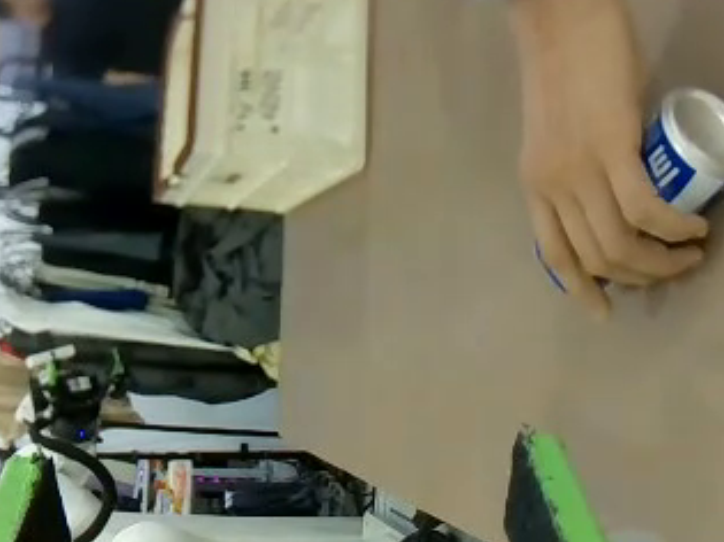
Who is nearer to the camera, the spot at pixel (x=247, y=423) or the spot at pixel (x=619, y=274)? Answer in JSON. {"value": "spot at pixel (x=619, y=274)"}
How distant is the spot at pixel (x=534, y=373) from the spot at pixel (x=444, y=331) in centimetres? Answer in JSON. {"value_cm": 15.6}
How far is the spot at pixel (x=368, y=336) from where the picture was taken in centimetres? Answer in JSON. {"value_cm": 90.0}
